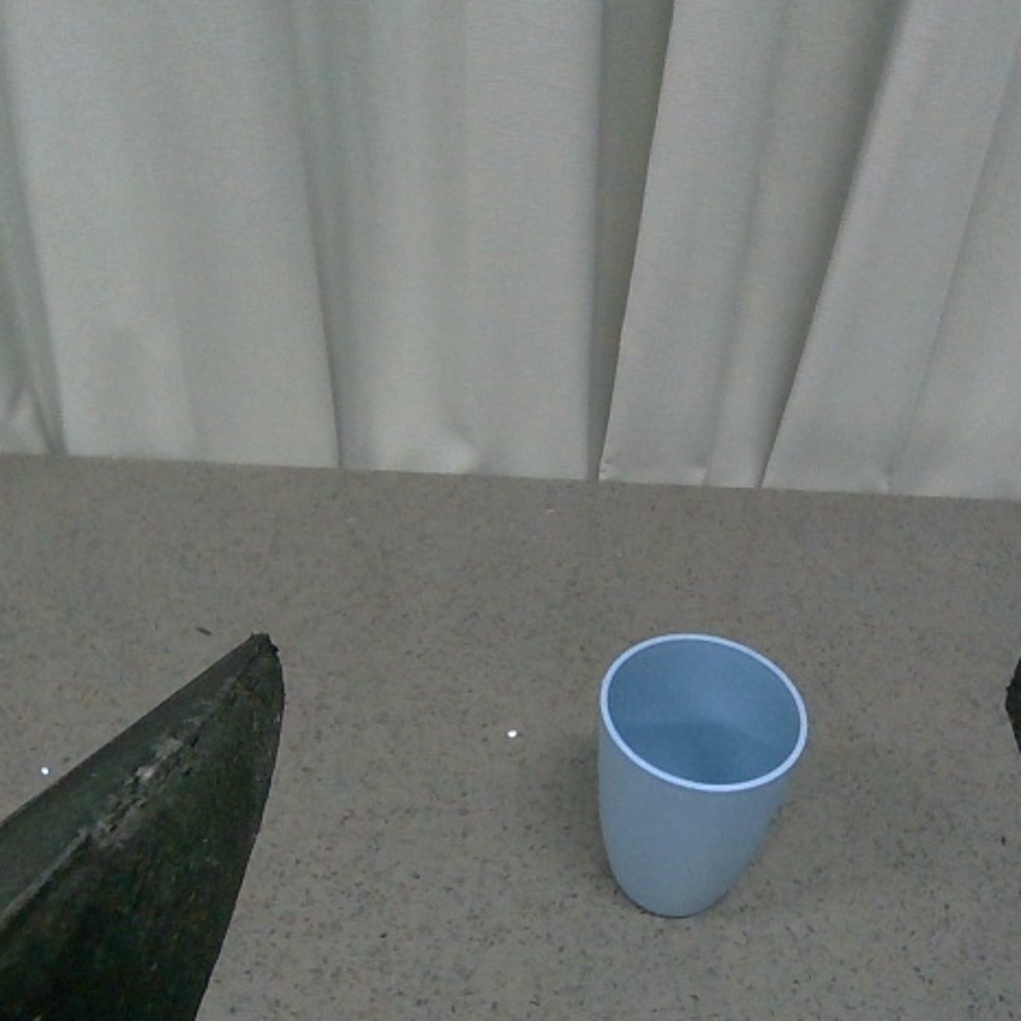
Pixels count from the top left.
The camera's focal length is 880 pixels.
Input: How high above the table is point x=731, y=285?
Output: 158 mm
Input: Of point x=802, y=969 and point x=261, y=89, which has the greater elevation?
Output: Point x=261, y=89
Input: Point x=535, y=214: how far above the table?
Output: 197 mm
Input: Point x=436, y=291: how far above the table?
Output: 139 mm
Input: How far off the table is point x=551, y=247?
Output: 177 mm
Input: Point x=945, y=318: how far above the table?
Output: 140 mm
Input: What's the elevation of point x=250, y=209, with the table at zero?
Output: 190 mm
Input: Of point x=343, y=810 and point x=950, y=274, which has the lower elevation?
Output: Point x=343, y=810
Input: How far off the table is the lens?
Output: 347 mm
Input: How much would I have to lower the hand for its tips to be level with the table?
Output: 276 mm
